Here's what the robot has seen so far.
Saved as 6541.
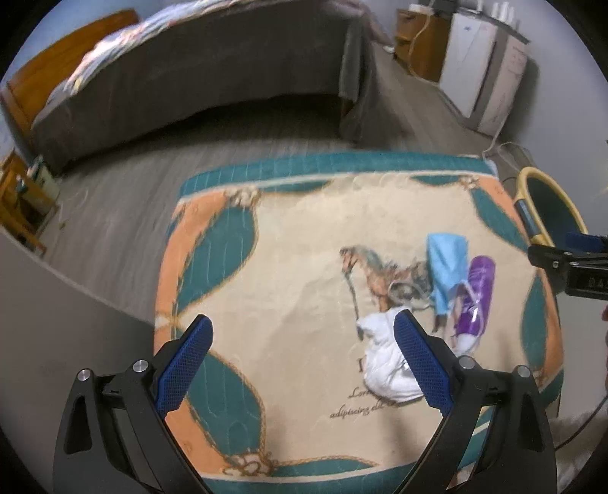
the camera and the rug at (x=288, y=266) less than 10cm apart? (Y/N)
N
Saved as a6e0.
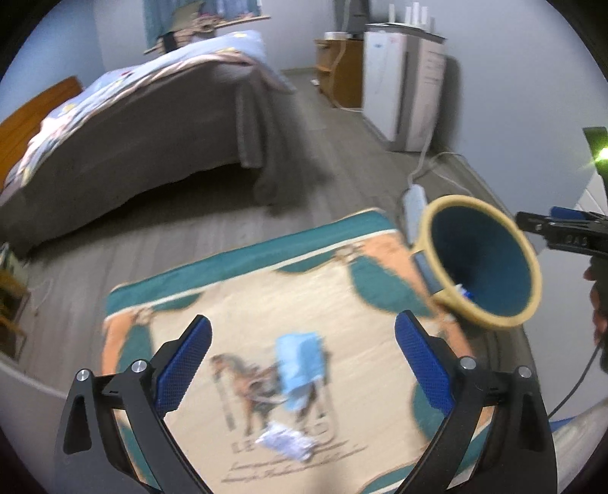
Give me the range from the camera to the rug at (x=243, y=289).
30.7cm
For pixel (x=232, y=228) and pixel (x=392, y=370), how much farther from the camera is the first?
47.4cm
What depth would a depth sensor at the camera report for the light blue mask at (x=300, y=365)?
22.1cm
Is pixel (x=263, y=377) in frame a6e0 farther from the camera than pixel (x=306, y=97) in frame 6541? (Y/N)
N
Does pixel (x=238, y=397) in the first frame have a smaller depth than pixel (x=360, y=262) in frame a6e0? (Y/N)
Y
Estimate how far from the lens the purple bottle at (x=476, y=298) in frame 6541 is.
18.1cm
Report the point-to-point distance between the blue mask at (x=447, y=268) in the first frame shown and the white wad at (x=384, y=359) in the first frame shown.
10.5cm
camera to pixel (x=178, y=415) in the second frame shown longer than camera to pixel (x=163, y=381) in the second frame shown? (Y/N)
Y
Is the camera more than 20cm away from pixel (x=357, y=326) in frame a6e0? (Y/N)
Y
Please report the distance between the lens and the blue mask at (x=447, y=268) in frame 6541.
19.6cm
